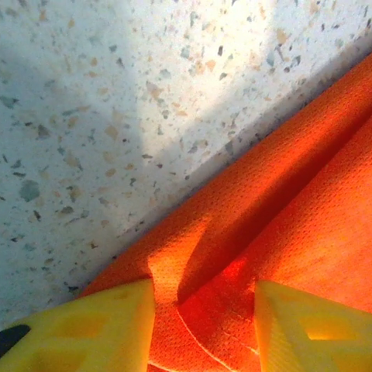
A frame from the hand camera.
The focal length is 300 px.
What is the direct line distance between the point at (169, 111) and the orange cloth at (323, 178), in centimeters? Roughly is fine. Tell me briefly.
=> The point at (169, 111) and the orange cloth at (323, 178) are 6 cm apart.
How far off is the point at (178, 197) from the point at (241, 242), in centimeters? Roughly is fine. Tell me briefly.
=> The distance of the point at (241, 242) from the point at (178, 197) is about 3 cm.
What distance separates the point at (193, 140) from the camera, in centimeters? Roughly is fine. Tell me briefly.
=> Measured from the camera, the point at (193, 140) is 8 cm away.
